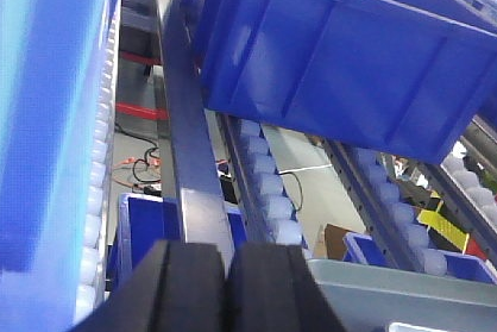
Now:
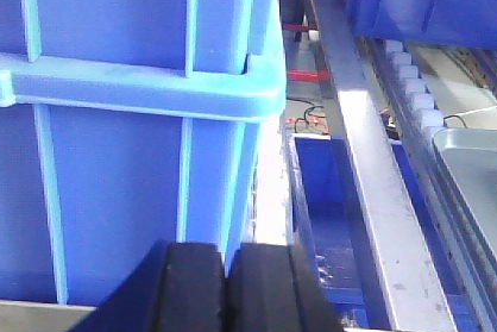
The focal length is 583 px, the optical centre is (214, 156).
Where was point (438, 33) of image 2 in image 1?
[298, 120]
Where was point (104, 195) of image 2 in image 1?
out of view
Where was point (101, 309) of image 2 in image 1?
on the gripper
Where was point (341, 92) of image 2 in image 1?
[186, 190]
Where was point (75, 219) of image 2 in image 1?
out of view
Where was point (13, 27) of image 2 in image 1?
out of view
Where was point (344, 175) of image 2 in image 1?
hidden
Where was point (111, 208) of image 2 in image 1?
out of view
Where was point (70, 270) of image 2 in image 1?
out of view
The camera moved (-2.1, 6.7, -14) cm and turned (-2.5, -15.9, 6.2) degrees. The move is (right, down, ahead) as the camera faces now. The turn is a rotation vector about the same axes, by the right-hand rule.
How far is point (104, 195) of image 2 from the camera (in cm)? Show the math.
Same point in image 1: out of view, so can't triangulate
Depth by eye ≈ 29.7 cm
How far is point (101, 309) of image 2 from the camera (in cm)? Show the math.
Same point in image 1: it moves with the camera, so can't triangulate
Depth by eye ≈ 9.1 cm
